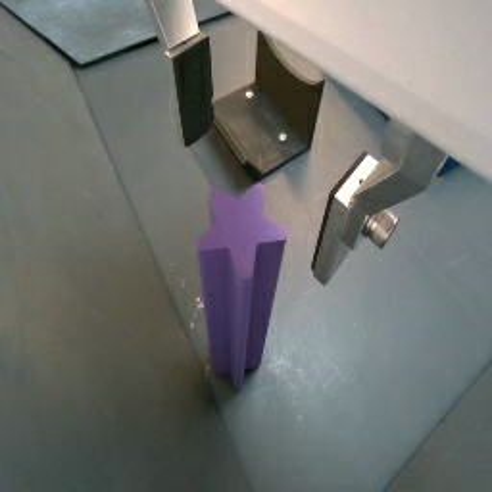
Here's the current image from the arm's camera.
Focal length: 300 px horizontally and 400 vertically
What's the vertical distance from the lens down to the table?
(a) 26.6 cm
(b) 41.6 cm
a
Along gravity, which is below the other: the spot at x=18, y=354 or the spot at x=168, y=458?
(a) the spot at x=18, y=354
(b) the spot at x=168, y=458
b
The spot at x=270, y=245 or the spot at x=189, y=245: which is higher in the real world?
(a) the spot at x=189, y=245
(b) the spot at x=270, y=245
b
